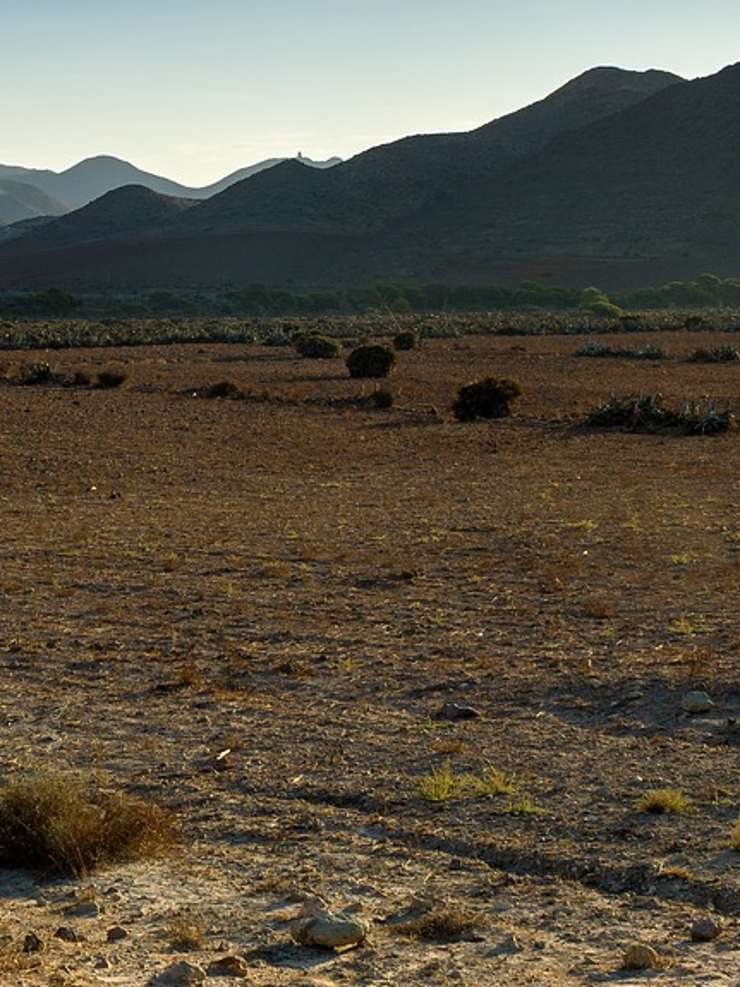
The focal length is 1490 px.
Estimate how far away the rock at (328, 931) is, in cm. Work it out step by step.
Edges: (290, 928), (367, 934)
Physical size ≈ 36.7 cm
Size in the image = √((367 - 290)² + (934 - 928)²) = 77 px
Distance = focal length · physical size / size in the image = 1490 · 36.7 / 77 = 710.2 cm
